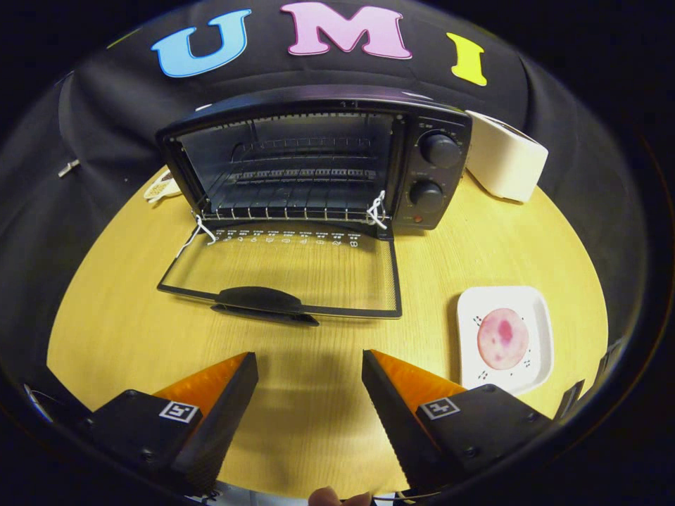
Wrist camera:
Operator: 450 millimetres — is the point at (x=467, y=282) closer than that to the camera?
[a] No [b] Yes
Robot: [b]
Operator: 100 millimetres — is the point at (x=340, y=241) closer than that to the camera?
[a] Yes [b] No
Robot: [b]
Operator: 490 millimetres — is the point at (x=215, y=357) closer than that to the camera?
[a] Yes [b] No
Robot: [a]
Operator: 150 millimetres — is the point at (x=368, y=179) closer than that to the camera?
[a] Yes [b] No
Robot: [b]
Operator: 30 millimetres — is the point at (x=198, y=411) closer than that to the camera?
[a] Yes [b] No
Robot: [b]
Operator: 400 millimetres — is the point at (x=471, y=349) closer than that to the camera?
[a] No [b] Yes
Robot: [b]
